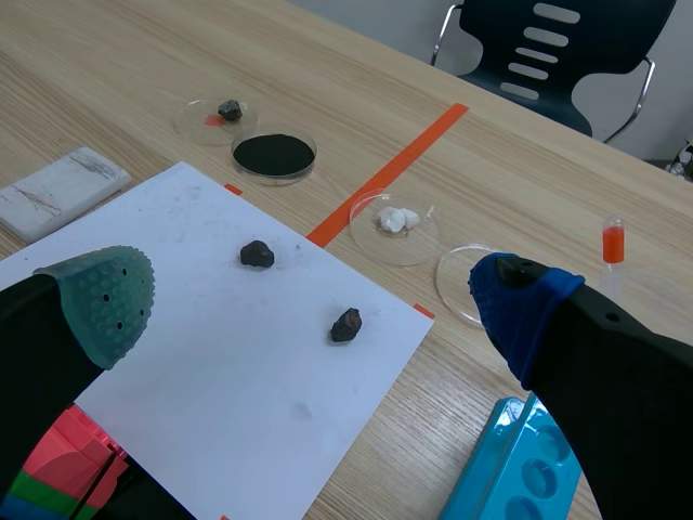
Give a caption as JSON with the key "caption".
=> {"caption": "Gripper fingers over a table with dark lumps on a white sheet and clear dishes nearby"}
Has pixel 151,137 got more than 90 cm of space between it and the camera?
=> no
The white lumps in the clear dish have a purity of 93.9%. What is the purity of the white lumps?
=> The white lumps have a purity of 93.9%.
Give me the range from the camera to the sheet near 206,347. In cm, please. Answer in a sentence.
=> The sheet near 206,347 is at a depth of 31.2 cm.
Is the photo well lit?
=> Yes, the tabletop is evenly and clearly lit.
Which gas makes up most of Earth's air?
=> Nitrogen
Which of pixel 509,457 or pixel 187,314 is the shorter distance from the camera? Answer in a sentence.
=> Measured from the camera, the closer of pixel 509,457 and pixel 187,314 is pixel 509,457.
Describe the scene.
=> Two dark gripper fingers with rubbery tips, one teal and one blue, reach over a light wood table. On a white sheet lie two dark, rock-like lumps, and round clear dishes sit nearby, some holding dark or white material. A black chair stands behind the table.
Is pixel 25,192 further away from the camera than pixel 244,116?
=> no
